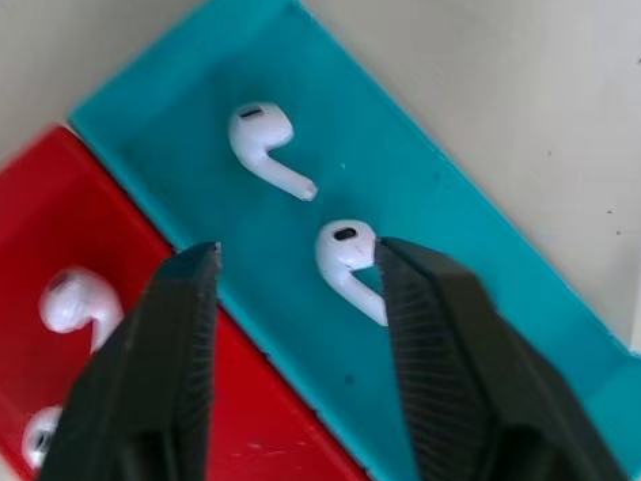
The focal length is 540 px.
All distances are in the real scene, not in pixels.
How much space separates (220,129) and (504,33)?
10.1 centimetres

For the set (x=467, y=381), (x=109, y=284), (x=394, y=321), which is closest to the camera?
(x=467, y=381)

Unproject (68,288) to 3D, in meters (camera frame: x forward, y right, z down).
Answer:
(0.137, -0.067, 0.013)

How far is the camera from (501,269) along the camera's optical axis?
16.7cm

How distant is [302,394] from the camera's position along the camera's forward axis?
0.138 metres

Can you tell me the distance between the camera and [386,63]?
0.564ft

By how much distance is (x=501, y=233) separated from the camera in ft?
0.557

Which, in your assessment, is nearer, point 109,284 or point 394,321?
point 394,321

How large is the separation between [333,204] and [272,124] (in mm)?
30

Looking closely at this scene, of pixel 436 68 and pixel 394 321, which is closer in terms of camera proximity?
pixel 394 321

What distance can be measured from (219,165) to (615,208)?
0.128 metres

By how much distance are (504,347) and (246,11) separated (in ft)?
0.402

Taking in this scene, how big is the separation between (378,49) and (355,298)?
0.081m

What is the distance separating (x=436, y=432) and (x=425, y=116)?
0.396 ft

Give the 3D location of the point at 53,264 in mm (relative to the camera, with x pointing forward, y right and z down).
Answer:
(147, -76, 7)

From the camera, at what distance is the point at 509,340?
0.227ft

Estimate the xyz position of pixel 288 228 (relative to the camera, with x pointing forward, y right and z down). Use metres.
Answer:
(0.157, -0.010, -0.004)

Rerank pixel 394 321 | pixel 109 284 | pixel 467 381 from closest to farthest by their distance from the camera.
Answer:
1. pixel 467 381
2. pixel 394 321
3. pixel 109 284

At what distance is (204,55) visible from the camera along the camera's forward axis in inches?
5.91

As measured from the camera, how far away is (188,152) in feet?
0.506

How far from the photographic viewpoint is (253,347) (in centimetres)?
14.7

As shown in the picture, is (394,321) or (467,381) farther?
(394,321)

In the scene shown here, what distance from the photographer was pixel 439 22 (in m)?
0.178
